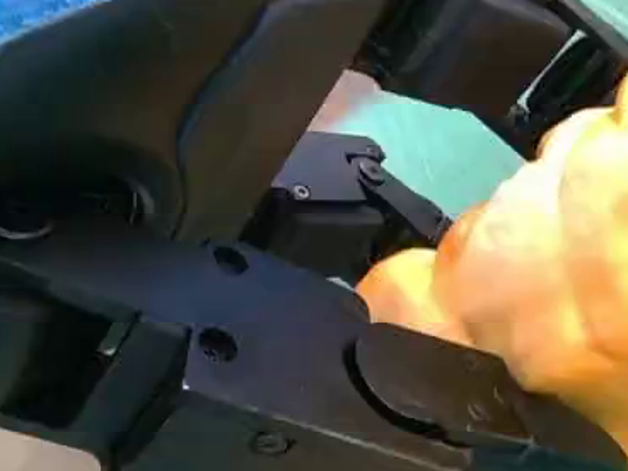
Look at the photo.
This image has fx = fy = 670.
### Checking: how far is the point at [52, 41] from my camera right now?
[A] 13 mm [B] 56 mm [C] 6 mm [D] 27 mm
B

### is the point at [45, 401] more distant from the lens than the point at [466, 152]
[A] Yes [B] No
B

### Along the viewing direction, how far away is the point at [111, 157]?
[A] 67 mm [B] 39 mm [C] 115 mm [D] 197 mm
A

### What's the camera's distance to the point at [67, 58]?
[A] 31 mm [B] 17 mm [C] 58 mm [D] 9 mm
C

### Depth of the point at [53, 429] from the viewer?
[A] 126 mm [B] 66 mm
B

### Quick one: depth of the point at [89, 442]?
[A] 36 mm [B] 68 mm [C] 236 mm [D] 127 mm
B

